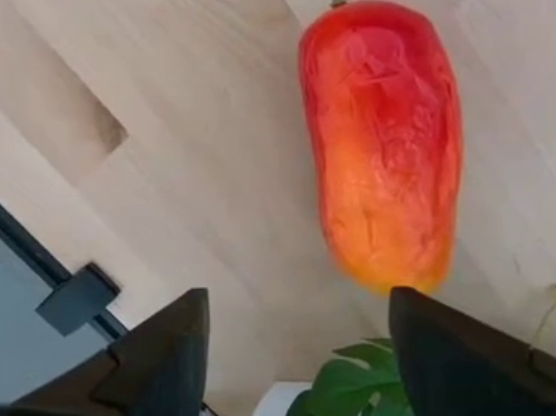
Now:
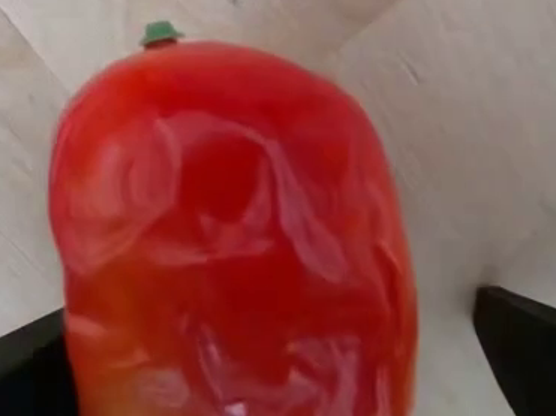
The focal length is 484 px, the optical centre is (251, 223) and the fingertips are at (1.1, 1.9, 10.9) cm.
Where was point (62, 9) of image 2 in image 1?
out of view
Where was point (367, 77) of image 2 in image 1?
[472, 18]
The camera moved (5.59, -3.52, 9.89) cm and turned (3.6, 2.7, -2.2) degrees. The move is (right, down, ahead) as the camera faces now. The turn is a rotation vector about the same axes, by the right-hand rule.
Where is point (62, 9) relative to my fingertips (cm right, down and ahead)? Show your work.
Same point in image 1: out of view, so can't triangulate
Depth by eye ≈ 9.4 cm
Right of the camera = (x − centre x) × depth ÷ focal length = (62 − 251) × 9.4 ÷ 484 = -3.7 cm
Down from the camera = (y − centre y) × depth ÷ focal length = (9 − 223) × 9.4 ÷ 484 = -4.2 cm
From the fingertips = (right, down, depth) − fingertips = (-3.7, -4.2, 9.4) − (1.1, 1.9, 10.9) = (-4.8, -6.1, -1.5) cm
If I closed now, would that point be between the fingertips? no
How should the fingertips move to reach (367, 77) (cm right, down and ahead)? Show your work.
Same point in image 1: (472, 18)
Lens distortion: small
Without the rotation = (472, 18) rotated by (-3.6, -2.7, 2.2) degrees = (447, 64)
Shift in x = 447 − 367 = 80 px
Pixels from centre = 447 − 251 = 196 px
Depth = (focal length × move right − pixels from centre × move ahead) ÷ shift = (484 × 5.59 − 196 × 9.89) ÷ 80 = (2705.56 − 1938.44) ÷ 80 = 767.12 ÷ 80 = 9.6 cm
Right of the camera = (x − centre x) × depth ÷ focal length = (367 − 251) × 9.6 ÷ 484 = 2.3 cm
Down from the camera = (y − centre y) × depth ÷ focal length = (77 − 223) × 9.6 ÷ 484 = -2.9 cm
From the fingertips = (right, down, depth) − fingertips = (2.3, -2.9, 9.6) − (1.1, 1.9, 10.9) = (1.2, -4.8, -1.3) cm
If I closed now, would that point be between the fingertips? no
